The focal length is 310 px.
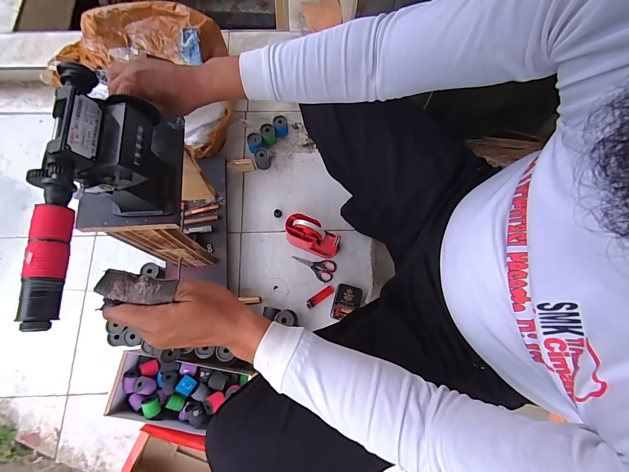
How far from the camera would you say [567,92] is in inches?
10.43

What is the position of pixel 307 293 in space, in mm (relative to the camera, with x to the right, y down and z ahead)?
(-18, 153, 832)

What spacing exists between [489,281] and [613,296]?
0.499ft

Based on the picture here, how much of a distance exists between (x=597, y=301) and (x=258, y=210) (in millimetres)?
763

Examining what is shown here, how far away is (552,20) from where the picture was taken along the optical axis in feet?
0.802

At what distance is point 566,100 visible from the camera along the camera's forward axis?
27.0 centimetres

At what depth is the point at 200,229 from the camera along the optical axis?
0.795 meters

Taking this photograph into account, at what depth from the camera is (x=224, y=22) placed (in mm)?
2020

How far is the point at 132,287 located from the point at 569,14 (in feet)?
1.440

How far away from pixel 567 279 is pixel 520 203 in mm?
111

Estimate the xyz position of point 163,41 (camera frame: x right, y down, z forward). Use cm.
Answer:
(-41.2, -52.9, 85.4)

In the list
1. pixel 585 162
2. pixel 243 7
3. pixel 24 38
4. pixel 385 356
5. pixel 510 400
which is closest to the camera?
pixel 585 162

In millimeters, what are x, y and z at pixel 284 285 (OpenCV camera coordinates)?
(-80, 132, 839)

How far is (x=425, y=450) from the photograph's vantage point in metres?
0.309

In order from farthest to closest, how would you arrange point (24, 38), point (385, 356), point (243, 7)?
point (243, 7)
point (24, 38)
point (385, 356)

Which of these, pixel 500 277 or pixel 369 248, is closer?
pixel 500 277

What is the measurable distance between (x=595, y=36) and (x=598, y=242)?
5.91 inches

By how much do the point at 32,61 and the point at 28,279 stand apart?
106.3cm

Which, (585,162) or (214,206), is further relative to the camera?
(214,206)

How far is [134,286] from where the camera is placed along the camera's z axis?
1.053 feet

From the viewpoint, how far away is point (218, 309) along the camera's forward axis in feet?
1.151

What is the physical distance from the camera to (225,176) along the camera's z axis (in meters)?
0.886

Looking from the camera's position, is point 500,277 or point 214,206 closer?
point 500,277
